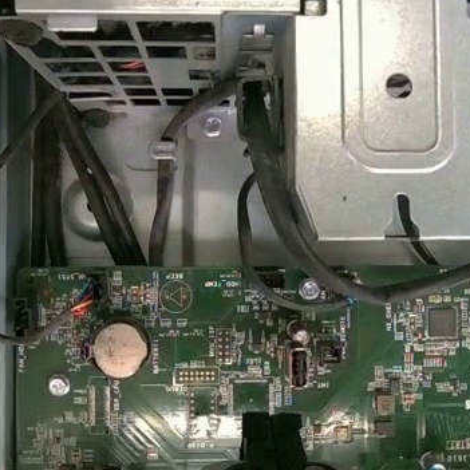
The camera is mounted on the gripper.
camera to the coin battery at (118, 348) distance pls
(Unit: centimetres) about 19.4 centimetres
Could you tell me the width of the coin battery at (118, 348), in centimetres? about 2.2 centimetres
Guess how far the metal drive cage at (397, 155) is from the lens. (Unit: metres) about 0.122 metres
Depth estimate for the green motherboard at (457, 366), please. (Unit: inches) about 8.0 inches
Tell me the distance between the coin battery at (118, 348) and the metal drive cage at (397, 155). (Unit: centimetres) about 12.3 centimetres
